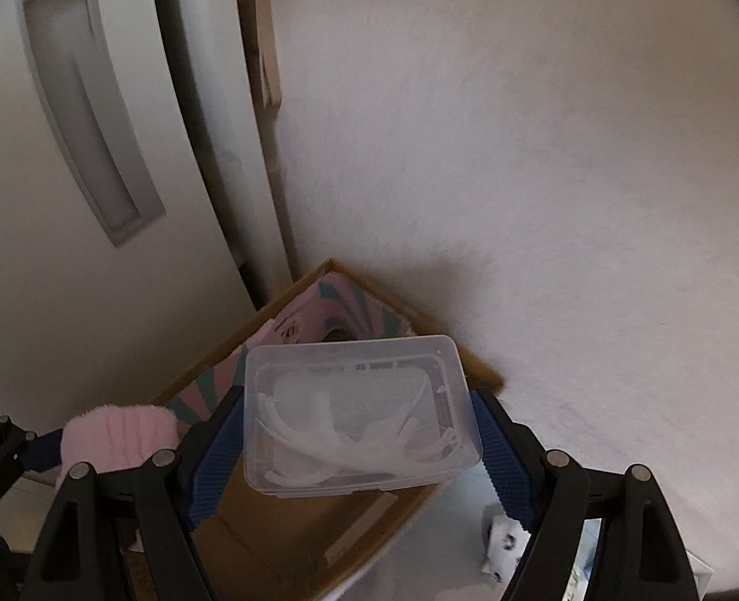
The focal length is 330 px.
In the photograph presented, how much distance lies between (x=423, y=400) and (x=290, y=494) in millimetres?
57

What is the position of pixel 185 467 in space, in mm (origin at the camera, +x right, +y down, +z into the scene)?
(-48, 45, 68)

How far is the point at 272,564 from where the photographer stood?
19.5cm

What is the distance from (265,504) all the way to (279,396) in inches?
7.51

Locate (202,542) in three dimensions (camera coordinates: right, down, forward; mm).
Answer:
(-143, 212, 196)

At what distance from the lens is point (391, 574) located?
0.625 feet

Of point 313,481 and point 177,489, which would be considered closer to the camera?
point 177,489

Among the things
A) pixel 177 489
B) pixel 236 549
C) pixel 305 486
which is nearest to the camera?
pixel 177 489

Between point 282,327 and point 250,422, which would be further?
point 282,327

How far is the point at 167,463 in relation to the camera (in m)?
0.067

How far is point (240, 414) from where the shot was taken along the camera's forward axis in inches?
3.98

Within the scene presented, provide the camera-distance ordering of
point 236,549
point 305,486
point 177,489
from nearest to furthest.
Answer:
point 177,489 < point 305,486 < point 236,549

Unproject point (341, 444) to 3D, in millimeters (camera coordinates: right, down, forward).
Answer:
(-9, 49, 102)

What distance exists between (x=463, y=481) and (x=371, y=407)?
196 millimetres

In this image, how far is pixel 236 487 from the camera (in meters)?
0.232

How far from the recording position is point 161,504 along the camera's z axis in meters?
0.051

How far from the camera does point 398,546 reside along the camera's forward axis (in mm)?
206

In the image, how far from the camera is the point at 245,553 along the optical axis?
7.78 inches

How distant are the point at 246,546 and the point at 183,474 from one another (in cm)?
22.0

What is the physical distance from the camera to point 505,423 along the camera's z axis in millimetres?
92

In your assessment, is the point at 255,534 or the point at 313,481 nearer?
the point at 313,481

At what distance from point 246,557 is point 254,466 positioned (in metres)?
0.202

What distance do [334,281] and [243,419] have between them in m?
0.214
